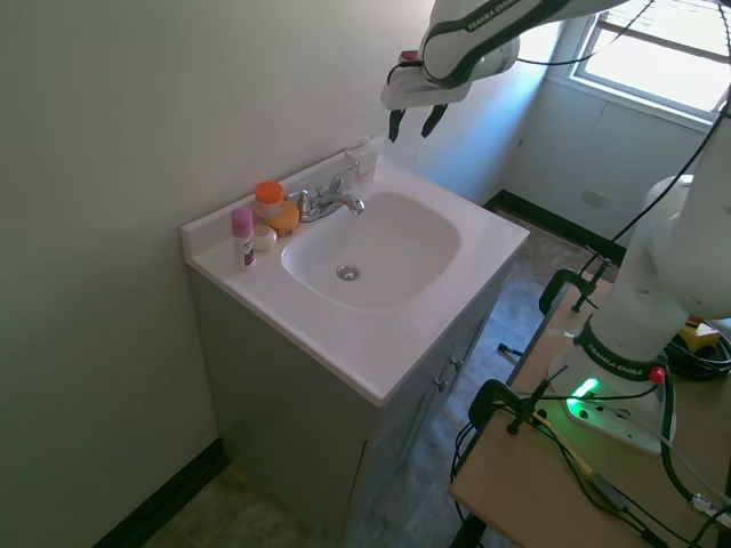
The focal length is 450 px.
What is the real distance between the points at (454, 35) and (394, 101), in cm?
21.3
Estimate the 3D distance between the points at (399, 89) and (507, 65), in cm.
19.9
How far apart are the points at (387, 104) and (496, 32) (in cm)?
27.7
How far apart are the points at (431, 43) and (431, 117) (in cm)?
28.3
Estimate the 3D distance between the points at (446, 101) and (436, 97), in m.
0.031
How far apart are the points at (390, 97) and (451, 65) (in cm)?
18.9
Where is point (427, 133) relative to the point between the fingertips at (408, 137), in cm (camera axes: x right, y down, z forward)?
4.4, -1.1, 0.1
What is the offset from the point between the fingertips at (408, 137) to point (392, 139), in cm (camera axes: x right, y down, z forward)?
-3.8, 1.4, -3.0
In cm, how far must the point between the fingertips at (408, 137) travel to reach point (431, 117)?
6.6
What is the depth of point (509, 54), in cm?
73.8
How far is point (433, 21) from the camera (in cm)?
78.0
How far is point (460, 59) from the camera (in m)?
0.683
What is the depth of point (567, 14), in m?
0.592
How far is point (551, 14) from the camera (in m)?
0.586
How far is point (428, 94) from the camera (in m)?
0.900
